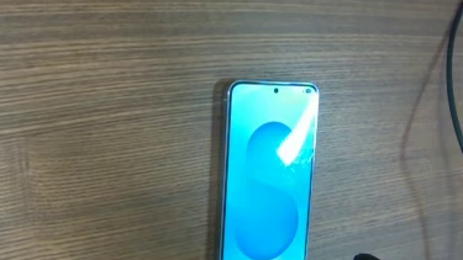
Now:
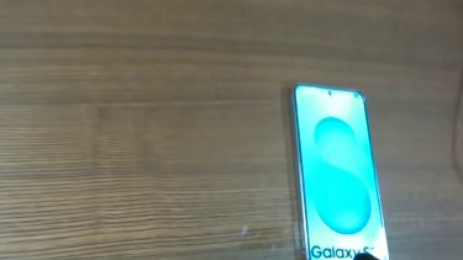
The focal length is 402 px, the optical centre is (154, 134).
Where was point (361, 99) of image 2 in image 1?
[313, 93]
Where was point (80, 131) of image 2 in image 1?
out of view
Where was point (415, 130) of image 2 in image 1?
[369, 119]
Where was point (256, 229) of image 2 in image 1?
out of view
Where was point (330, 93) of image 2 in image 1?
[276, 90]
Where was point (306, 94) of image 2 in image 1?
[246, 94]
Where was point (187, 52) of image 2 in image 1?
[83, 40]
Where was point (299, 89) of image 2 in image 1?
[237, 88]
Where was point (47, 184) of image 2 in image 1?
out of view
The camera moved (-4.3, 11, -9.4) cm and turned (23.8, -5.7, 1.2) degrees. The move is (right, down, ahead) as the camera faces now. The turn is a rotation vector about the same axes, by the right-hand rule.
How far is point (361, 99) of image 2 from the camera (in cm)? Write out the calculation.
In image 1: (313, 93)
Lens distortion: small
With the camera's turn undone = (313, 93) rotated by (-23.8, 5.7, -1.2) degrees = (371, 262)
Shift in y = 262 - 99 = 163 px
Pixels from centre = 262 - 134 = 128 px
Depth = (focal length × move down - pixels from centre × move ahead) / shift = (402 × 11 - 128 × (-9.4)) / 163 = (4422 - (-1203.2)) / 163 = 5625.2 / 163 = 34.5 cm
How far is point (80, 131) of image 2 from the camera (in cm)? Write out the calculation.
In image 1: out of view, so can't triangulate
Depth ≈ 28.0 cm
